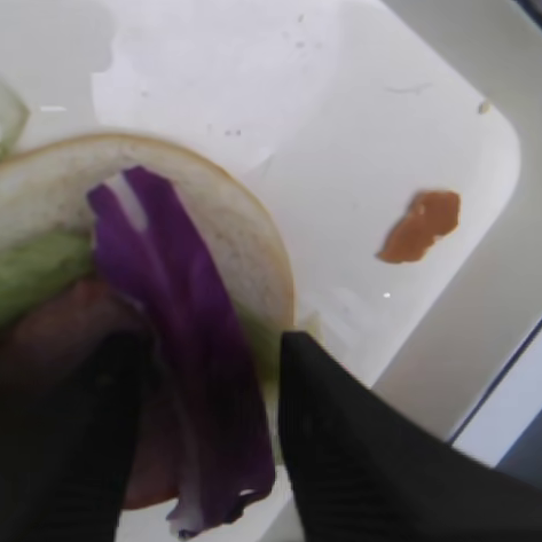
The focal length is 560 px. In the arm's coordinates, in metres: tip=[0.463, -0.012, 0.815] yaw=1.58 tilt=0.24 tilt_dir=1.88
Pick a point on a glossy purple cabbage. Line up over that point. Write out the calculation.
Glossy purple cabbage: pixel (180, 375)
Where the gripper would land: (210, 373)
Offset right in the image ≈ -0.009 m
Offset up in the image ≈ 0.005 m
Image right, in the arm's axes = (cos(yaw), sin(yaw)) = (cos(1.58), sin(1.58)) = (-0.009, 1.000)
Image up, in the arm's axes = (-sin(yaw), cos(yaw)) = (-1.000, -0.009)
Move = offset right × image right + offset up × image up = -0.009 × (-0.009, 1.000) + 0.005 × (-1.000, -0.009) = (-0.005, -0.009) m
Target = tip + move = (0.463, -0.012) + (-0.005, -0.009) = (0.458, -0.021) m
Distance to move = √((-0.005)² + (-0.009)²) = 0.010 m
Already lined up (within 0.02 m)? 0.010 < 0.02, so yes
